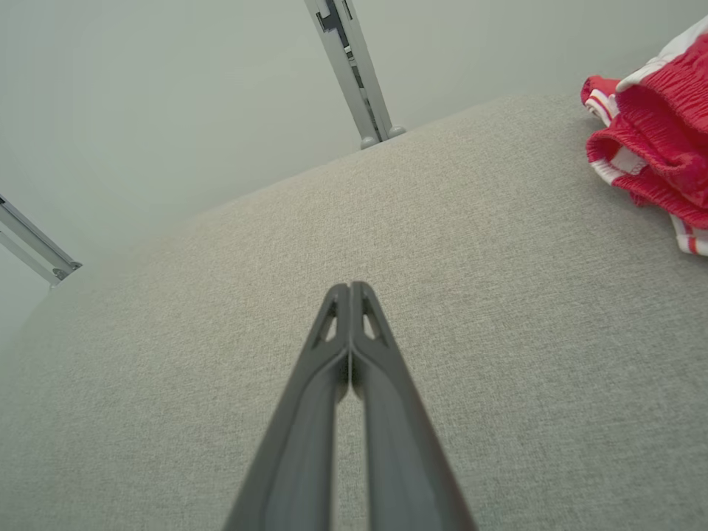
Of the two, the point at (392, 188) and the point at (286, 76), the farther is the point at (286, 76).
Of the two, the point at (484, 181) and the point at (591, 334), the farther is the point at (484, 181).
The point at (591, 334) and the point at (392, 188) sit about 22.1 centimeters from each other.
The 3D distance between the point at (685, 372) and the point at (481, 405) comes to 9.6 centimeters.
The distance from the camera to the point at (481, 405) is 19.7 centimeters.
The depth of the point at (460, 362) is 21.5 centimeters.
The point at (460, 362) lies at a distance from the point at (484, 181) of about 17.3 centimeters.
